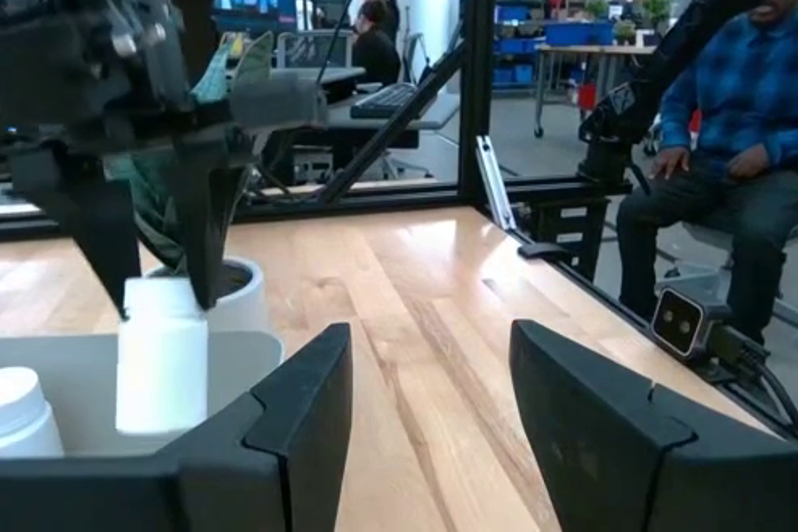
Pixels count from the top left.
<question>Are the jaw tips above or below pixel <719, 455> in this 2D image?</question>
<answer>In the 2D image, the jaw tips are above pixel <719, 455>.</answer>
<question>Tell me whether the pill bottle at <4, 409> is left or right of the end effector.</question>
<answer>It's left for the pill bottle at <4, 409>.</answer>
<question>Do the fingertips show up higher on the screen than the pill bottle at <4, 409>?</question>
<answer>Yes.</answer>
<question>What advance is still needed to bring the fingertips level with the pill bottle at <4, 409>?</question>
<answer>11 centimeters more.</answer>
